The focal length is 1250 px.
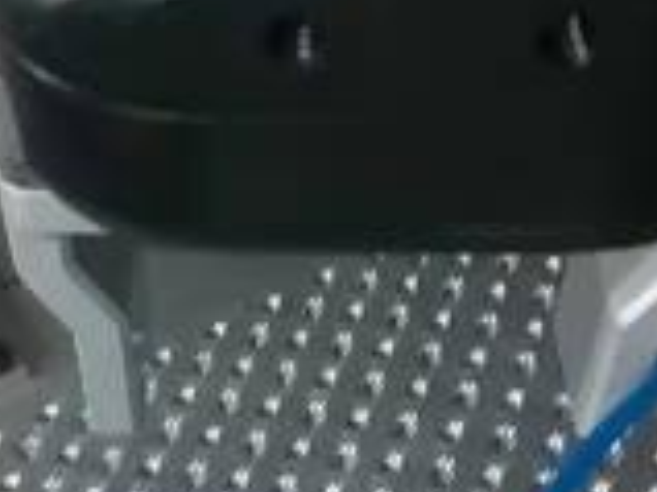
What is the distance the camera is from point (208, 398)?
38.1 centimetres

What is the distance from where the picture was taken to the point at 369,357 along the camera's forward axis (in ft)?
1.252

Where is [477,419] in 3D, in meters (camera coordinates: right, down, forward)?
(0.042, 0.049, 0.356)

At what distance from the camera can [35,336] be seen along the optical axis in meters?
0.414

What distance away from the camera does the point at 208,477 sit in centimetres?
35.8

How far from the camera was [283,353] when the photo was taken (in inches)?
15.30

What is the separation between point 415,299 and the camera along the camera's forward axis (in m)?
0.396

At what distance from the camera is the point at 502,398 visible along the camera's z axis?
1.182 feet

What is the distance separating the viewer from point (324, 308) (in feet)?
1.317

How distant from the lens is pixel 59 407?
38.9 centimetres
